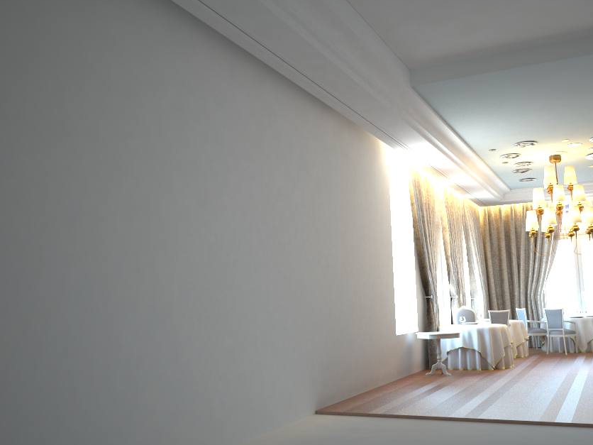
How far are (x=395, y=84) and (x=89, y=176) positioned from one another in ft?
16.0

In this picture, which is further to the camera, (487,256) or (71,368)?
(487,256)

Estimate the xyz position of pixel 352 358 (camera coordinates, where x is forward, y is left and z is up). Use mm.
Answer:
(9266, -834, -2000)

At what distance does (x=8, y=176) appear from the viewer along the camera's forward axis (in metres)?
4.23

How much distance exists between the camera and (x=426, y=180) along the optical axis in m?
13.4

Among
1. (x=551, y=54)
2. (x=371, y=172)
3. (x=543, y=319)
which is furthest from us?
(x=543, y=319)

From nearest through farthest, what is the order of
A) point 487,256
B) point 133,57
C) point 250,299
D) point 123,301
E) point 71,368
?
point 71,368, point 123,301, point 133,57, point 250,299, point 487,256

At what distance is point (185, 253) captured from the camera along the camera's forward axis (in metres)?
5.87

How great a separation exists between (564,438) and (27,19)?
5961mm

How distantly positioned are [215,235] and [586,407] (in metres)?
5.02

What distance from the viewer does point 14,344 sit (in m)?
4.17

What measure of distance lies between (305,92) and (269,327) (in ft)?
10.8

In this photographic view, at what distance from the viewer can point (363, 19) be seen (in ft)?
23.5

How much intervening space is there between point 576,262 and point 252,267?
1338 centimetres

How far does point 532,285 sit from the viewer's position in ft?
56.9

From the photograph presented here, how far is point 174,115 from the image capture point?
19.3 feet

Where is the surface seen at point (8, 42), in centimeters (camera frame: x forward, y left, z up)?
(432, 194, 121)

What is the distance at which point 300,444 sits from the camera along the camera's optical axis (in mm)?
6269

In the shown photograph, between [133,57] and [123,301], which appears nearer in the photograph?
[123,301]

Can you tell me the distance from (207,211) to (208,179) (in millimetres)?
320

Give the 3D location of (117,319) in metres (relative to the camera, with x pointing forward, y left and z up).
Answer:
(5.02, 1.41, -0.77)

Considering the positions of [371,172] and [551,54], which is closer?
[551,54]

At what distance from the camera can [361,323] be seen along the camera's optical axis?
9.68 metres
